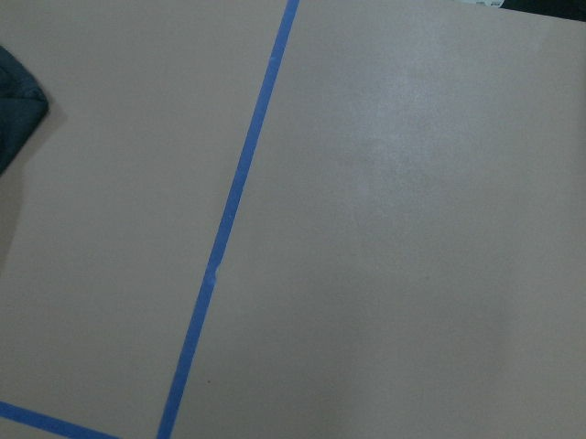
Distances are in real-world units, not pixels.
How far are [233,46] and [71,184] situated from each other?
0.177 m

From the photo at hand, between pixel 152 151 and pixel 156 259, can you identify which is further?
pixel 152 151

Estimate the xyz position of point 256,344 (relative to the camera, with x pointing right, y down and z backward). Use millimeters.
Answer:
(-27, 91, -306)

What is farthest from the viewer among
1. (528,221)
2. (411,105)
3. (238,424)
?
(411,105)

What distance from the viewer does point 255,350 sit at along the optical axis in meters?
0.305

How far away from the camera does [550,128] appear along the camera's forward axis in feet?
1.085

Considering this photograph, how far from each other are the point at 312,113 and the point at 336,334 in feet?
0.571

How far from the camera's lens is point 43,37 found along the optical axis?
37.7 cm

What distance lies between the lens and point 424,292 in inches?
12.14

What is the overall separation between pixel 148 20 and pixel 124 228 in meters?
0.188

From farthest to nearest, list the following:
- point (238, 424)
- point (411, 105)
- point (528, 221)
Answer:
1. point (411, 105)
2. point (528, 221)
3. point (238, 424)

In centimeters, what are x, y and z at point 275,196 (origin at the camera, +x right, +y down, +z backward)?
(-1.5, -1.7, -33.0)

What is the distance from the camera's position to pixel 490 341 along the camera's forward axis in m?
0.298

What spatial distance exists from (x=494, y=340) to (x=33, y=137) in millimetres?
396

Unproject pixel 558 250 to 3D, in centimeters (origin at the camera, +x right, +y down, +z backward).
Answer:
(19.3, 2.3, -31.0)

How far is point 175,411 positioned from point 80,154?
21.7cm

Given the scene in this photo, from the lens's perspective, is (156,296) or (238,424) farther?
(156,296)

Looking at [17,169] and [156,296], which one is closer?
[156,296]

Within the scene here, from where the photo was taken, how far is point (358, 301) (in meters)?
0.309

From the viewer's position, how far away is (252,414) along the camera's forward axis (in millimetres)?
296

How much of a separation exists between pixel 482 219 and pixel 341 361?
0.149 metres

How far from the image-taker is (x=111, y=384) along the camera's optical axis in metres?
0.305

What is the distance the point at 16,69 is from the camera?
14.22 inches
